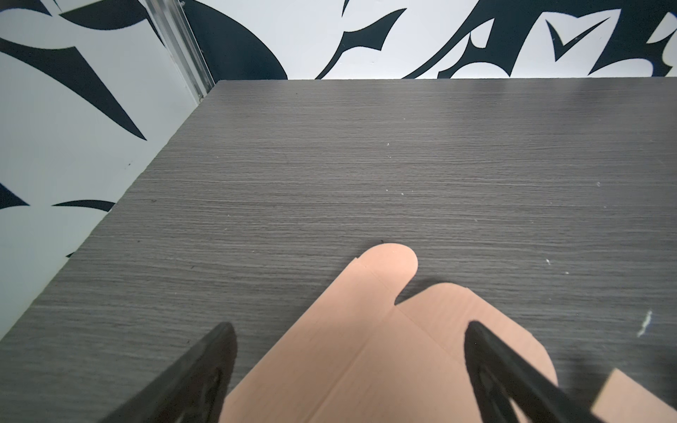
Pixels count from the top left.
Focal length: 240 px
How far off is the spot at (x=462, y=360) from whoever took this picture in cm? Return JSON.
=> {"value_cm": 14.4}
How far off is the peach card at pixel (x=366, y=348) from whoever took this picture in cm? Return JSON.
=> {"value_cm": 15.1}
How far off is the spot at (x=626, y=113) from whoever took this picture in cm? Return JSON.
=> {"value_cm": 29.7}
